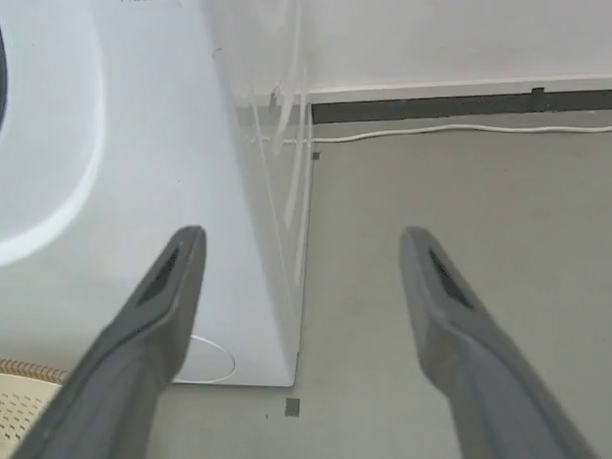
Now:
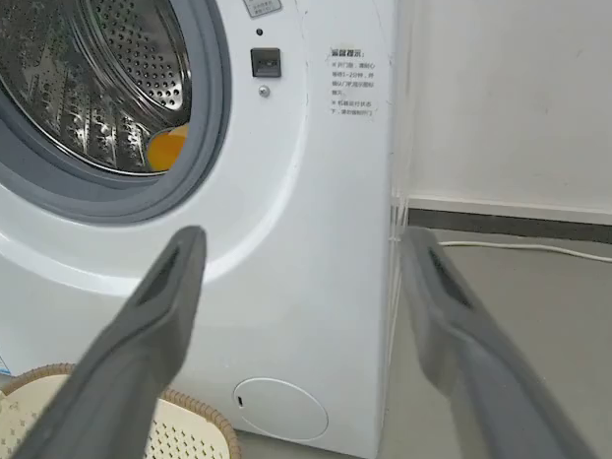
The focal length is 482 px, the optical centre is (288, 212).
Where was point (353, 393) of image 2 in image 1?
[253, 331]
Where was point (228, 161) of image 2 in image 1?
[21, 86]
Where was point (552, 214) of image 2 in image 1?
[462, 90]
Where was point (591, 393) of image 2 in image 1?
[509, 274]
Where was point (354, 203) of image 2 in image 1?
[189, 122]
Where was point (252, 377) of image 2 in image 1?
hidden
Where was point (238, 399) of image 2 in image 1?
hidden
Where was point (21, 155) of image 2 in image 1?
out of view
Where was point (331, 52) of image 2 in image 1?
out of view
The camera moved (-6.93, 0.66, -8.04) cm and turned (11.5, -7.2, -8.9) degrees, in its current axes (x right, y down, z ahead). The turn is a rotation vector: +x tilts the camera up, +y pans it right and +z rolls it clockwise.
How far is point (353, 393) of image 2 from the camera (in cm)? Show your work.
Match in image 1: (253, 331)
Lens distortion: small
With the camera's turn undone = (253, 331) rotated by (-11.5, 7.2, 8.9) degrees = (286, 437)
Parallax in x = 286 - 353 = -67 px
Pixels from centre = 286 - 288 = -2 px
Depth = (focal length × move right - pixels from centre × move ahead) / parallax = (482 × (-6.93) - (-2) × (-8.04)) / (-67) = (-3340.26 - 16.08) / (-67) = -3356.34 / (-67) = 50.1 cm
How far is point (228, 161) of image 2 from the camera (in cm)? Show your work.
Match in image 1: (21, 86)
Lens distortion: small
With the camera's turn undone = (21, 86) rotated by (-11.5, 7.2, 8.9) degrees = (116, 158)
Parallax in x = 116 - 228 = -112 px
Pixels from centre = 116 - 288 = -172 px
Depth = (focal length × move right - pixels from centre × move ahead) / parallax = (482 × (-6.93) - (-172) × (-8.04)) / (-112) = (-3340.26 - 1382.88) / (-112) = -4723.14 / (-112) = 42.2 cm
